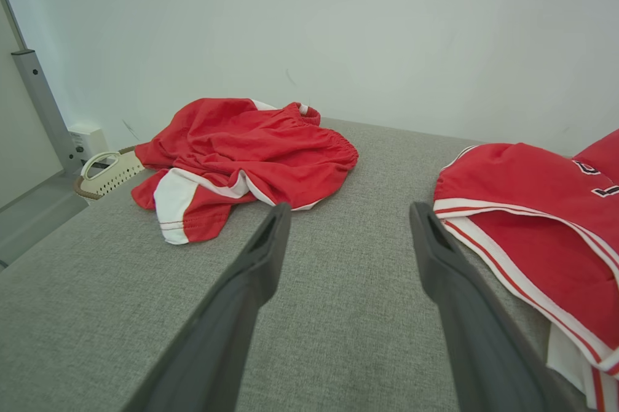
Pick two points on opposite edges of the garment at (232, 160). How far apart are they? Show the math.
Real span ≈ 19.2 cm
Edge pixels: (132, 191), (332, 130)
Span in the image = √((332 - 132)² + (191 - 130)²) = 209 px
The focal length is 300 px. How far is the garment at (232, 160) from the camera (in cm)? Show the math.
Distance = focal length · real span / span in the image = 300 · 19.2 / 209 = 27.6 cm
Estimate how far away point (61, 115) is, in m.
0.692
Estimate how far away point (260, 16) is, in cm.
56.1
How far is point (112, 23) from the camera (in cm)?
61.4
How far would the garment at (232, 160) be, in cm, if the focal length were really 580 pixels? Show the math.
Distance = focal length · real span / span in the image = 580 · 19.2 / 209 = 53.3 cm
